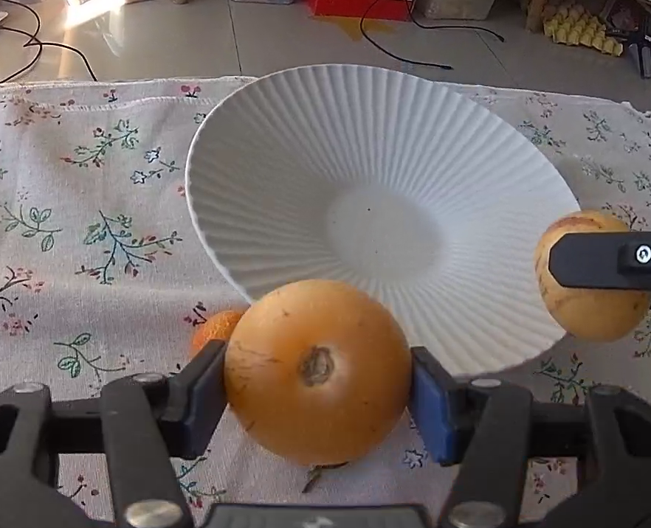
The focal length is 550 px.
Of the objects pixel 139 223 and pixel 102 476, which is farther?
pixel 139 223

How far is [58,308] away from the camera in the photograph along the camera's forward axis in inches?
8.99

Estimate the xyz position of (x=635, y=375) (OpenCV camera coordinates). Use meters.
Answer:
(0.176, 0.066, 0.273)

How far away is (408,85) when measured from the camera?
1.086 ft

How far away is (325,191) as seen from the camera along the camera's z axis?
299 mm

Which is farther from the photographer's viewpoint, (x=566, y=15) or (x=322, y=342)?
(x=566, y=15)

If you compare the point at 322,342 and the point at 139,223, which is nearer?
the point at 322,342

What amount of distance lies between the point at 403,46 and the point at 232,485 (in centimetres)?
103.5

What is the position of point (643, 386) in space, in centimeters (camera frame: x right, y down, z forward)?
(18.0, 7.2, 27.0)

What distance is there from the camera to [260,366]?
13.3 centimetres

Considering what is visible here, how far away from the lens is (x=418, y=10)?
117.0 centimetres

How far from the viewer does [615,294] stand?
6.01 inches

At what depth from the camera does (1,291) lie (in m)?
0.223

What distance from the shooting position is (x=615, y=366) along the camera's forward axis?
27.5cm

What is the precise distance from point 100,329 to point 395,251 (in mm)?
153

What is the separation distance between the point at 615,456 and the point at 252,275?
17.0 centimetres

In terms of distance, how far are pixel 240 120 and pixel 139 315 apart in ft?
0.371

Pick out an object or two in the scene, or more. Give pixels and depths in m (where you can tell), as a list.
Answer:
- small mandarin [216,326]
- orange [317,372]: 0.129 m
- plate [305,138]: 0.302 m
